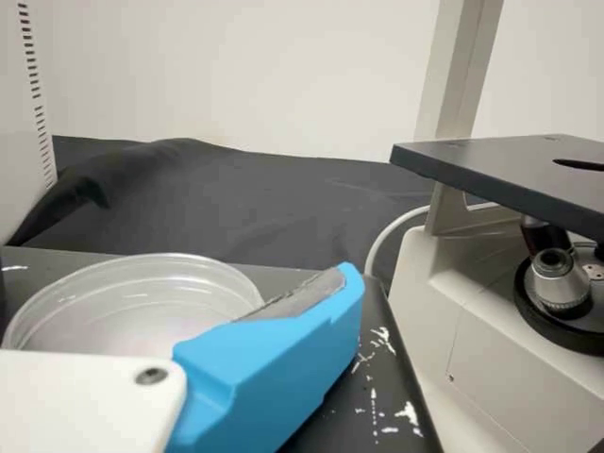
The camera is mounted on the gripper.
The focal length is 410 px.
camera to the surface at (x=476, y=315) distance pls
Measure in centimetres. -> ~26.5 cm
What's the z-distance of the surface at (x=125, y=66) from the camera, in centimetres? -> ~89.1 cm
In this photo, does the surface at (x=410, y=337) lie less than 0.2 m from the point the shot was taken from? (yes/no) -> no
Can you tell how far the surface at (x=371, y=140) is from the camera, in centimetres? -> ~90.0 cm
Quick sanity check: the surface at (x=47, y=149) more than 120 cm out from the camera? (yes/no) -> no
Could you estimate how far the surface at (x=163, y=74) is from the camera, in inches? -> ~35.0 in
